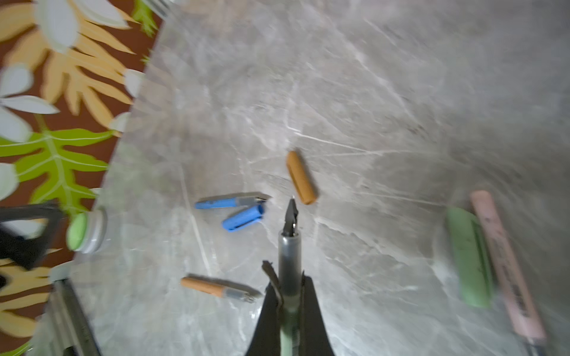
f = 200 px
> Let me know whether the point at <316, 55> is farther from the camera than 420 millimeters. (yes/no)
no
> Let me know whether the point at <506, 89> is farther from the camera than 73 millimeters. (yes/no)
yes
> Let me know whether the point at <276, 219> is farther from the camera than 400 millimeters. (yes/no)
no
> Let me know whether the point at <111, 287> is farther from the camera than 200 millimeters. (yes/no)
yes
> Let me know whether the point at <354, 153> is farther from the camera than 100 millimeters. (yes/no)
yes
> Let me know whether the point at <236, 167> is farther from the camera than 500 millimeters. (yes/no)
no
